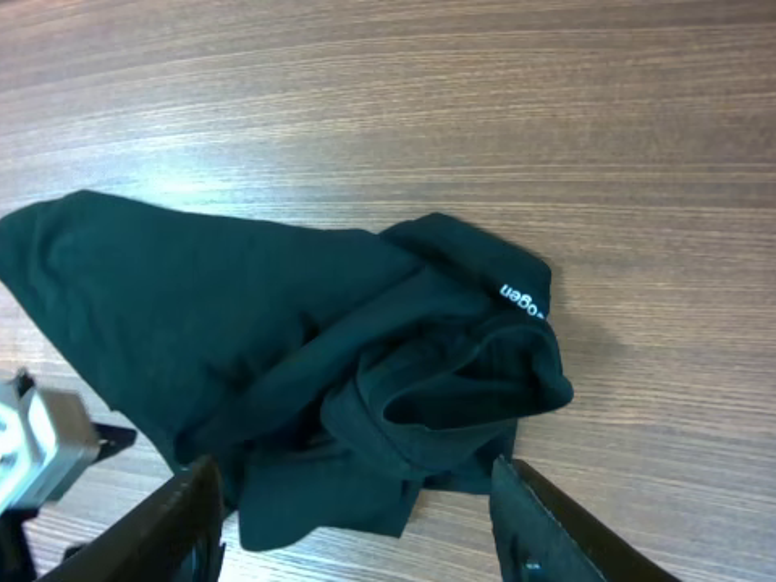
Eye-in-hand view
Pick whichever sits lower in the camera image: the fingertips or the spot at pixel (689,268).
The fingertips

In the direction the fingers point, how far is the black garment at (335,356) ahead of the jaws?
22.5 centimeters

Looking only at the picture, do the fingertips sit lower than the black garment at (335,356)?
Yes

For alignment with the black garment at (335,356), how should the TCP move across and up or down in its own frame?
Left 2.3 centimeters, down 11.3 centimeters

